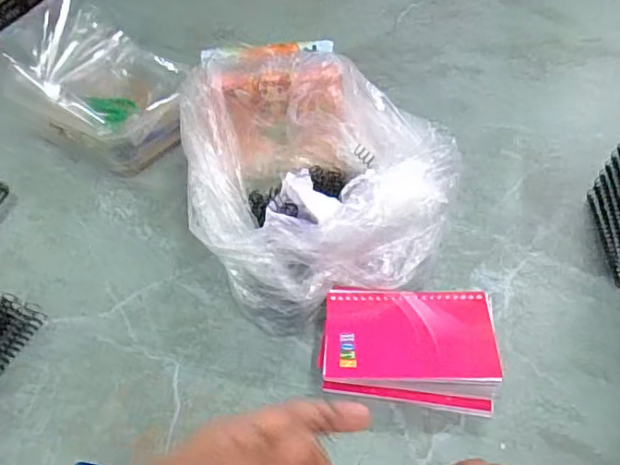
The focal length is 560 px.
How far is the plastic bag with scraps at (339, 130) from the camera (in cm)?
54.4
